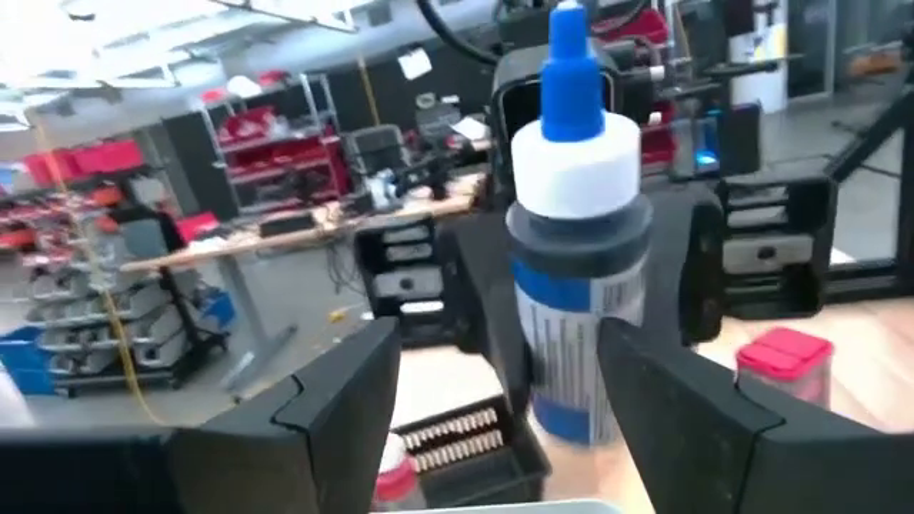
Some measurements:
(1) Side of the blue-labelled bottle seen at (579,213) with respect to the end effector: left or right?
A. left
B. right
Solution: B
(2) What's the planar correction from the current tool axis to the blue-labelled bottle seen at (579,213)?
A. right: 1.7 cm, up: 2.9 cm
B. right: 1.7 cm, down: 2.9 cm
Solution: A
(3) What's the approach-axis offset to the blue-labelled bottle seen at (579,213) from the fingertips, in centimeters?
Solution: 0.8 cm.
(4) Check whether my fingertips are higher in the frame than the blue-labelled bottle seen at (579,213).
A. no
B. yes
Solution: A
